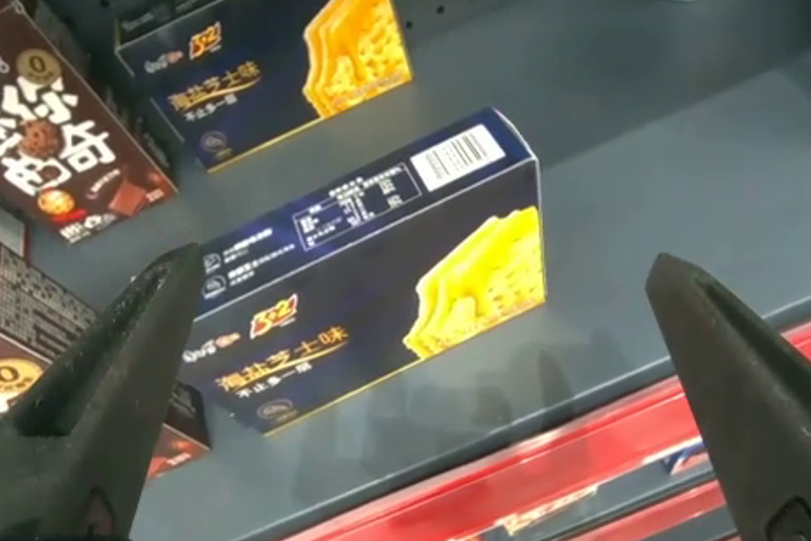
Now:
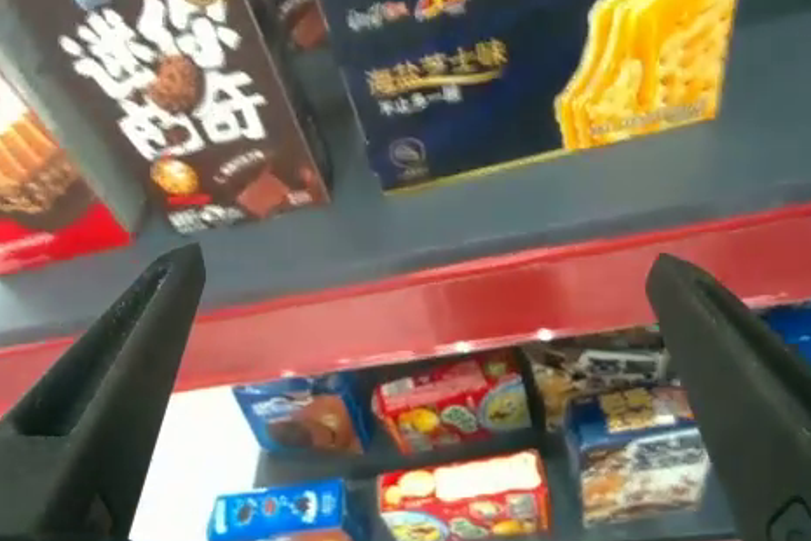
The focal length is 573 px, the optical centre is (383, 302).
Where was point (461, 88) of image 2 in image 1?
[311, 361]
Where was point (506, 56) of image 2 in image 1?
[347, 333]
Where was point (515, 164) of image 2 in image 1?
[378, 381]
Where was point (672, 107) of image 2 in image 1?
[507, 308]
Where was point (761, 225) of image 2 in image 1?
[601, 429]
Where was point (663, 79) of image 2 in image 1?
[495, 298]
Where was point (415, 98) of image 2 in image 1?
[271, 380]
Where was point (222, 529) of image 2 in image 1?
out of view
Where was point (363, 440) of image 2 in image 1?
hidden
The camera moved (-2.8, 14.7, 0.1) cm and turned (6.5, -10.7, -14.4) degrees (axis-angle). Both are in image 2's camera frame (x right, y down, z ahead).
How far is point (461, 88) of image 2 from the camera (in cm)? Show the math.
Same point in image 1: (311, 361)
Lens distortion: small
Without the rotation = (311, 361) rotated by (-6.5, 10.7, 14.4) degrees = (396, 420)
Parallax in y = 420 - 88 = 332 px
Pixels from centre = 420 - 302 = 118 px
Depth = (focal length * move down - pixels from centre * move ahead) / parallax = (573 * 14.7 - 118 * 0.1) / 332 = (8423.1 - 11.8) / 332 = 8411.3 / 332 = 25.3 cm
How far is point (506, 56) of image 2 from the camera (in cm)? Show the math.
Same point in image 1: (347, 333)
Lens distortion: small
Without the rotation = (347, 333) rotated by (-6.5, 10.7, 14.4) degrees = (439, 402)
Parallax in y = 402 - 56 = 346 px
Pixels from centre = 402 - 302 = 100 px
Depth = (focal length * move down - pixels from centre * move ahead) / parallax = (573 * 14.7 - 100 * 0.1) / 346 = (8423.1 - 10) / 346 = 8413.1 / 346 = 24.3 cm
